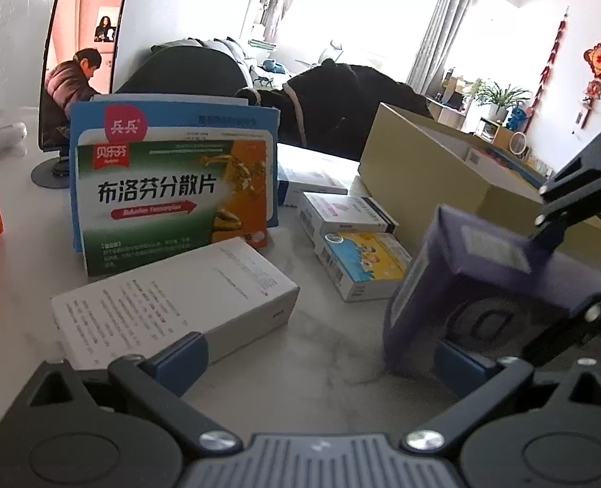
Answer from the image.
In the depth comparison of the surface at (217, 6) and the surface at (253, 34), the closer one is the surface at (217, 6).
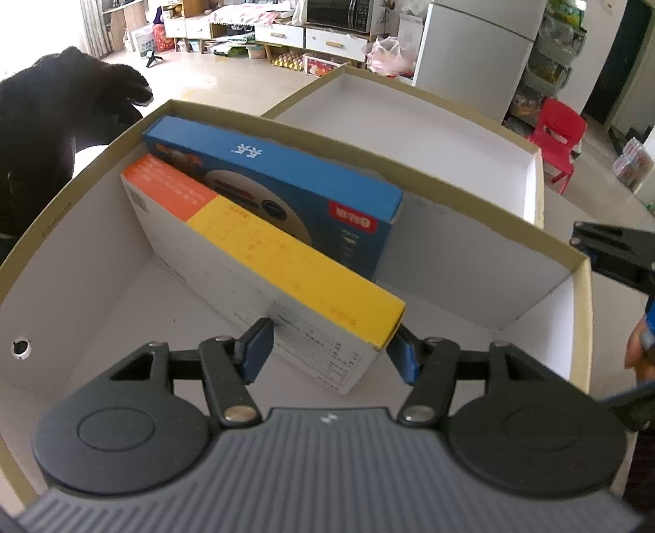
In the depth comparison of the surface at (441, 444) and the surface at (204, 315), the closer one is the surface at (441, 444).
